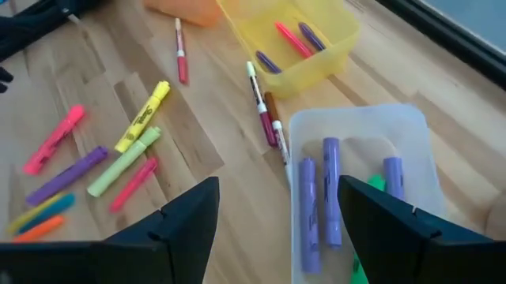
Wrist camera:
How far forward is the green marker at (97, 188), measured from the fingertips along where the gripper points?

19.4 centimeters.

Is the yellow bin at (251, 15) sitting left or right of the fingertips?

Left.

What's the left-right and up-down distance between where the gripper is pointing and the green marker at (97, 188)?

Left by 22.0 centimeters / down by 11.8 centimeters.

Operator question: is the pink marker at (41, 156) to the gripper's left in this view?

Yes.

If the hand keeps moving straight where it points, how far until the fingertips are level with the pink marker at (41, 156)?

24.5 centimeters.

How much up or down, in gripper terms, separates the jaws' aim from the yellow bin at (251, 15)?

Up by 10.3 centimeters.

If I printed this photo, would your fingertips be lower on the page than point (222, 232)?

No.

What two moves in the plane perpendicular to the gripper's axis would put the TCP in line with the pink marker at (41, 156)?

Left by 32.8 centimeters / down by 9.5 centimeters.

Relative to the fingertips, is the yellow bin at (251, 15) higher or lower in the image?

Higher.

